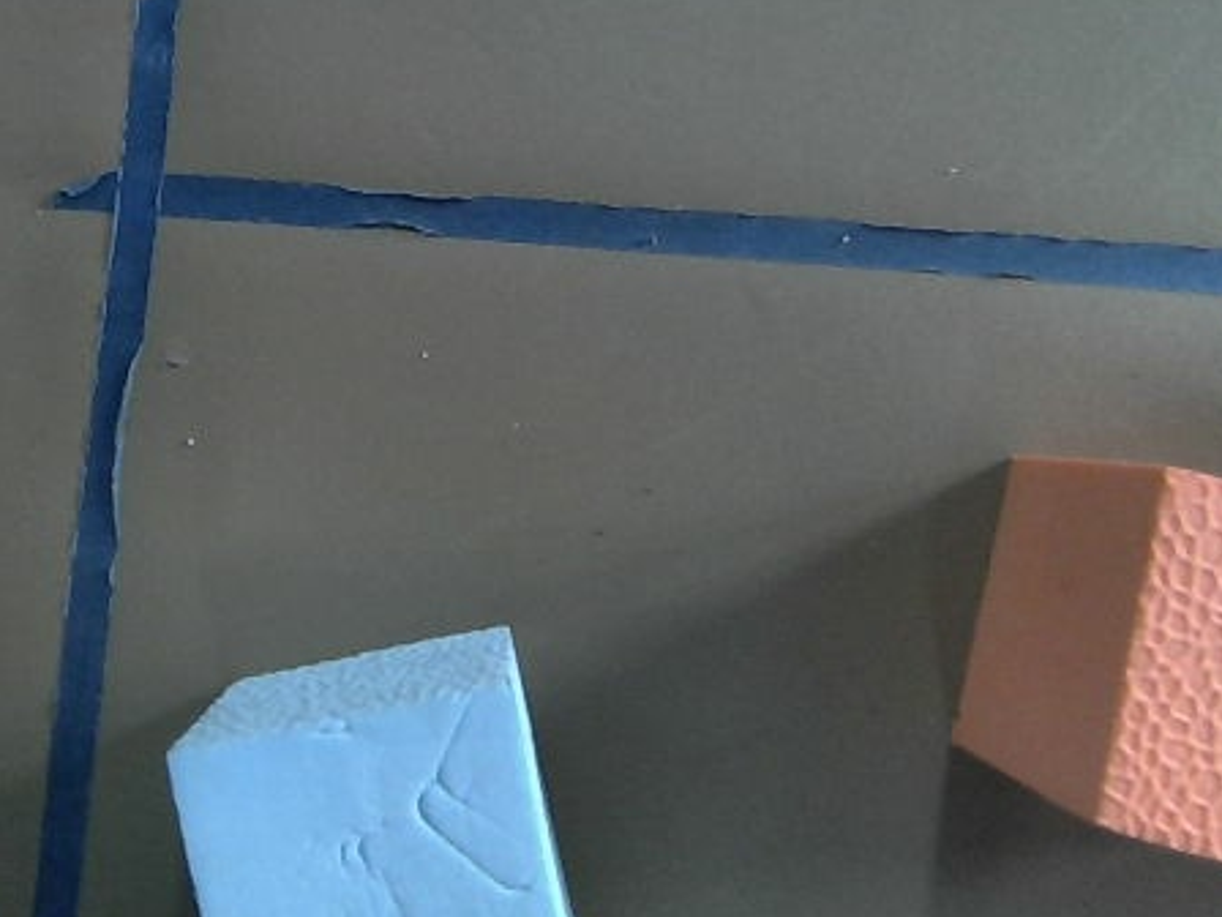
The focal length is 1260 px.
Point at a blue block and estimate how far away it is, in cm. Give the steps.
Pixel: (358, 798)
Opposite edges: (190, 857), (539, 784)
Size in the image = sqrt((539 - 190)^2 + (857 - 784)^2) = 357 px
Physical size: about 5.9 cm
Depth = focal length * physical size / size in the image = 1260 * 5.9 / 357 = 20.8 cm
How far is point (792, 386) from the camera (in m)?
0.268
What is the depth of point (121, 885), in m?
0.263
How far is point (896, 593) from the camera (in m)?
0.262
